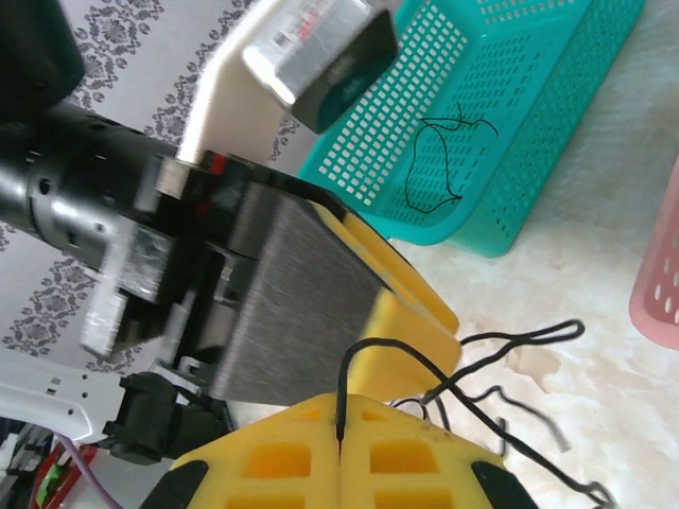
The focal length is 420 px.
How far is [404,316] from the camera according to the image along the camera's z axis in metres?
0.11

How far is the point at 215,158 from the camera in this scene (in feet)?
0.41

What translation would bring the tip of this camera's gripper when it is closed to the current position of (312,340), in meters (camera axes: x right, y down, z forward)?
(-0.008, -0.014, 0.016)

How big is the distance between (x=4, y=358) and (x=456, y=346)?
433mm

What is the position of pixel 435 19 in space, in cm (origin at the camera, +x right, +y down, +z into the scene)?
(11.7, -29.4, 50.8)

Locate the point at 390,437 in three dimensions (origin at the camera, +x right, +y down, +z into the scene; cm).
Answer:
(0.9, 3.1, 7.2)

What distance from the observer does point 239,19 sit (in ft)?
2.11

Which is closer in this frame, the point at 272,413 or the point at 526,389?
the point at 526,389

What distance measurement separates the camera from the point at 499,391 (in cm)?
30.7

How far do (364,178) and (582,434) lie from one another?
34.4cm

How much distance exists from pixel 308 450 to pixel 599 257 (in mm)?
305

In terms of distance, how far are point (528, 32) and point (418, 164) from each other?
0.625 feet

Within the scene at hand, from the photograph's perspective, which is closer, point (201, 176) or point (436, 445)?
point (436, 445)

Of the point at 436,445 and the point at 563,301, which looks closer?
the point at 436,445

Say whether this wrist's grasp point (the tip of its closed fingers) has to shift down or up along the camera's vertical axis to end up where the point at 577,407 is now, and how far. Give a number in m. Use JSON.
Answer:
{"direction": "down", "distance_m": 0.061}

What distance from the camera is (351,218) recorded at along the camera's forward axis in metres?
0.16

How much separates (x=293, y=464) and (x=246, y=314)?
4.7 centimetres

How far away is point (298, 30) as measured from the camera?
0.394 ft

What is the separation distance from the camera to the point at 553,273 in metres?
0.32

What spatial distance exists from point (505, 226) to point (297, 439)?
0.995 ft

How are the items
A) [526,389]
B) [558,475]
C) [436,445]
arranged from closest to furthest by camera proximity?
[436,445] < [558,475] < [526,389]

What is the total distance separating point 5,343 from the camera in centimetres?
64.7

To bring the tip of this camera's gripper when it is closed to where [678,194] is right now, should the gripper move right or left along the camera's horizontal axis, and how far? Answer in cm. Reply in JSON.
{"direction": "right", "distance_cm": 16.9}

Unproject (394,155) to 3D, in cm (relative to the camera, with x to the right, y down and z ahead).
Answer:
(6.7, -12.8, 51.4)

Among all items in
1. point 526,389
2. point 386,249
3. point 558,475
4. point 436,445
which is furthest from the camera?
point 526,389

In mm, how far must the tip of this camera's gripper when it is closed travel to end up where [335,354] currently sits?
18

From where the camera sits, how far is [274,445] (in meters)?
0.07
